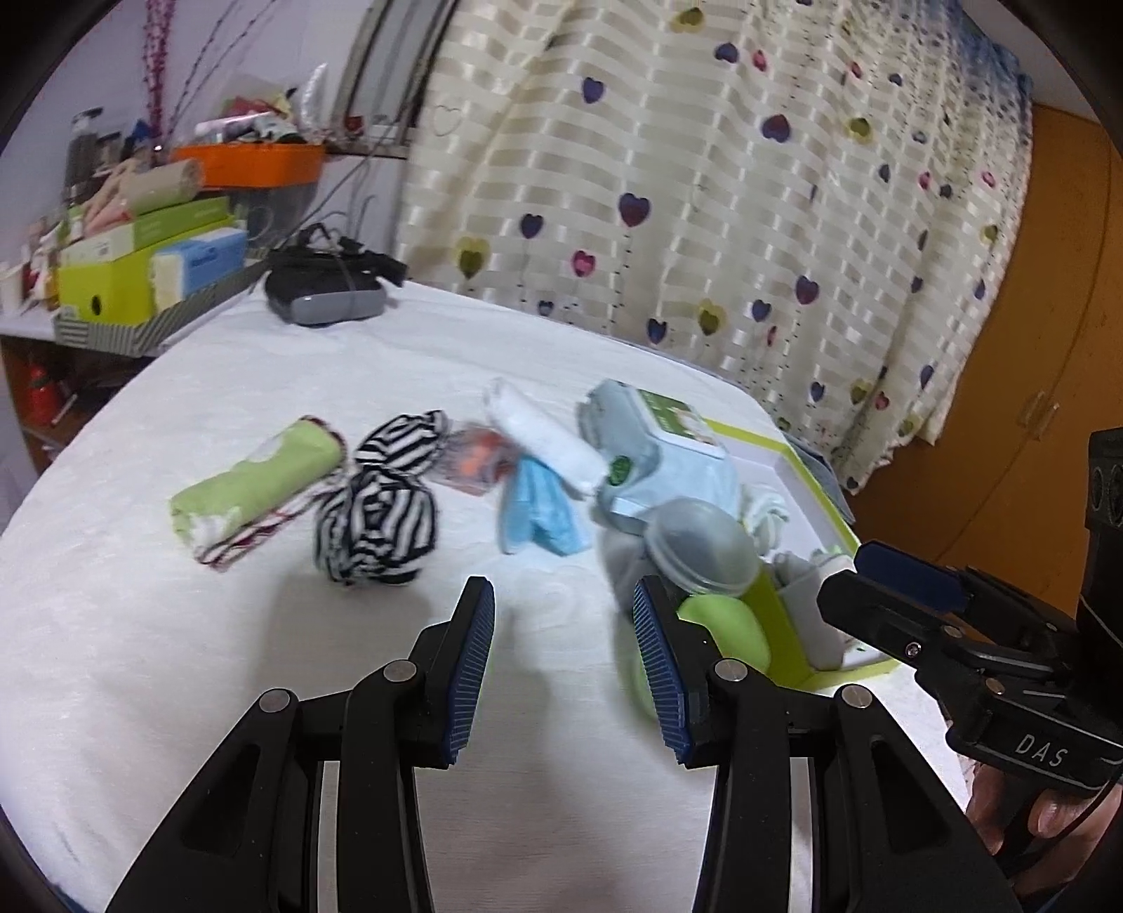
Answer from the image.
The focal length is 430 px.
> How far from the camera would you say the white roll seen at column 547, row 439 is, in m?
~0.268 meters
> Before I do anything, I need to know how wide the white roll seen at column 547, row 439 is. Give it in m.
~0.029 meters
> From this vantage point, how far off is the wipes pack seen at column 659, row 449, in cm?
~27.4 centimeters
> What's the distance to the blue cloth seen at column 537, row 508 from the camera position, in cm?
~23.9 centimeters
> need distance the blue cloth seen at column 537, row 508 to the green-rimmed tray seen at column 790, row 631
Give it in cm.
~17.2 centimeters
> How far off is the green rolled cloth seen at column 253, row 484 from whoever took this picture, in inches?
~7.2 inches
